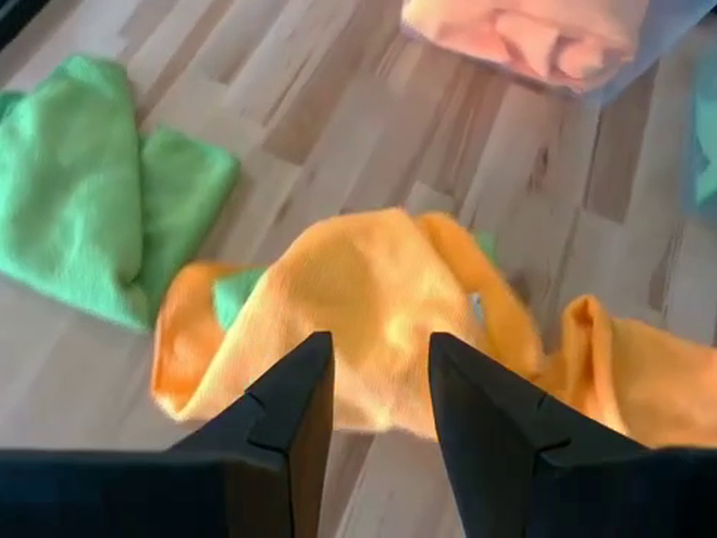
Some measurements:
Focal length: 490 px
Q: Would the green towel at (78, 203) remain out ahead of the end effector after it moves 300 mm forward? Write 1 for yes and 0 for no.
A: 0
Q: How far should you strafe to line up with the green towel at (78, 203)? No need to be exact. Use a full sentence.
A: The off-center distance of the green towel at (78, 203) from the gripper centerline is 192 mm to the left.
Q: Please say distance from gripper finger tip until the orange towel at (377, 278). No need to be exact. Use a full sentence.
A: Right now, the orange towel at (377, 278) is 205 mm from the gripper tips.
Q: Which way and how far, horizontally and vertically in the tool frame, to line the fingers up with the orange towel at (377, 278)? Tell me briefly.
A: It's 12 mm to the right and 55 mm down.
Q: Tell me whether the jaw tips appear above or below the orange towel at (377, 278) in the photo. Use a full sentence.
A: In the photo, the jaw tips are below the orange towel at (377, 278).
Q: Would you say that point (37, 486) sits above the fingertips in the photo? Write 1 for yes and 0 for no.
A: 0.
